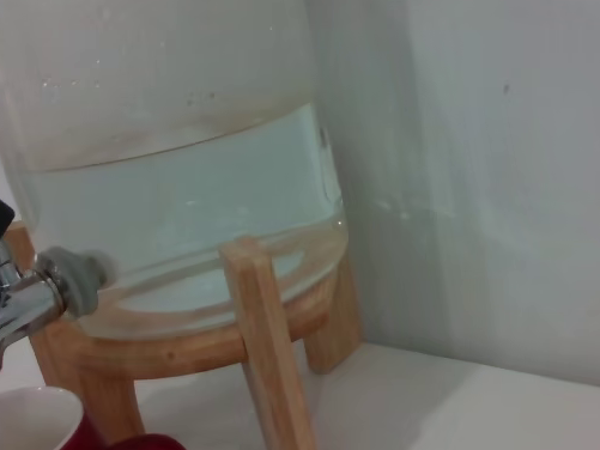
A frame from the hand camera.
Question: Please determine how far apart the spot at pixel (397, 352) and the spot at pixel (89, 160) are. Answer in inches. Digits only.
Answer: 10.0

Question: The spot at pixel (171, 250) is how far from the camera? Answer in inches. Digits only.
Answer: 12.1

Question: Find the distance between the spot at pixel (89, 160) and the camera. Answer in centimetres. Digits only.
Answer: 29.7

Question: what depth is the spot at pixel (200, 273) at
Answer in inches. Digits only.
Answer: 12.1

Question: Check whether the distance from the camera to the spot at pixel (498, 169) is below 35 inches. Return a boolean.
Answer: True

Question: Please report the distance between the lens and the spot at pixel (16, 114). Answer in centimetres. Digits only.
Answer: 30.4

